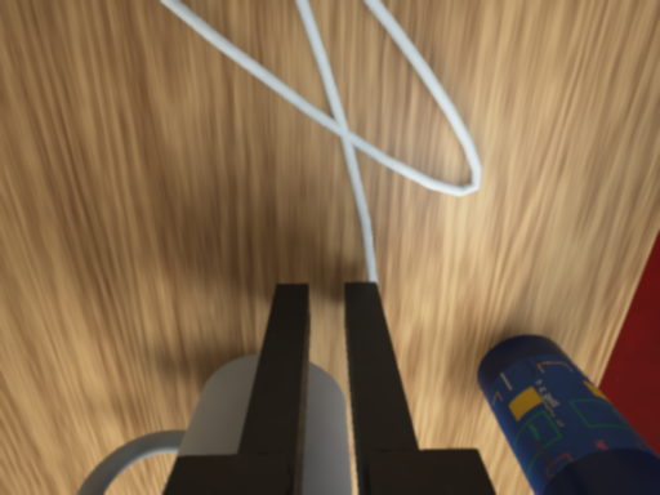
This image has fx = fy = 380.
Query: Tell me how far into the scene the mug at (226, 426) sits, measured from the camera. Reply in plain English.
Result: Approximately 146 millimetres.
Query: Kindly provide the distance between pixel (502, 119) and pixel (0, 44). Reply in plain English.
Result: Around 179 millimetres.
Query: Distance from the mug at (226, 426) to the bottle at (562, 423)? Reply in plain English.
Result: ~125 millimetres
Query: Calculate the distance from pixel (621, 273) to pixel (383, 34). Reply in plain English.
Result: Best guess: 146 millimetres.
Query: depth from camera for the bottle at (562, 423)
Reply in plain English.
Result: The depth is 138 millimetres.
